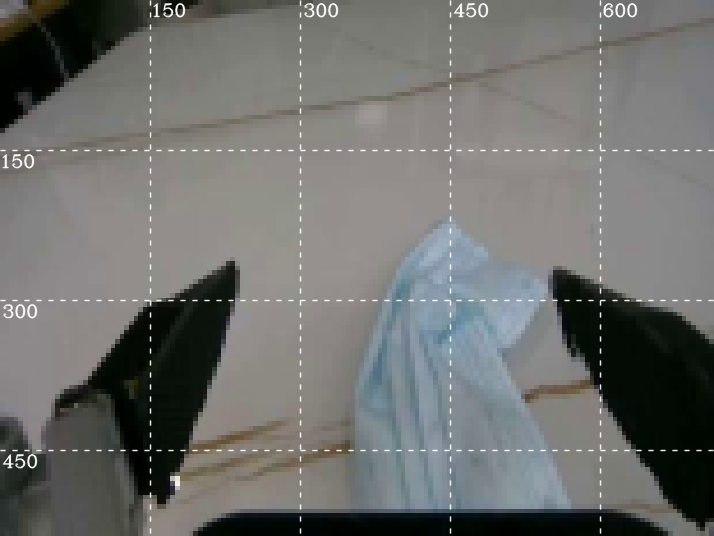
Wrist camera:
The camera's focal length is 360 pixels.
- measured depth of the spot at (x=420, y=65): 43 cm
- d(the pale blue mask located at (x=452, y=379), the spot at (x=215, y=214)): 23 cm
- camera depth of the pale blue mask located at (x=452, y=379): 20 cm
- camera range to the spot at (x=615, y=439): 17 cm
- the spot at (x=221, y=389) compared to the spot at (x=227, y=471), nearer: the spot at (x=227, y=471)
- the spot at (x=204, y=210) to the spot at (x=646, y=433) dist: 33 cm
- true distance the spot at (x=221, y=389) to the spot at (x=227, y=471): 4 cm
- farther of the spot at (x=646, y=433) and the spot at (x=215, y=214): the spot at (x=215, y=214)
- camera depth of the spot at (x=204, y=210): 33 cm
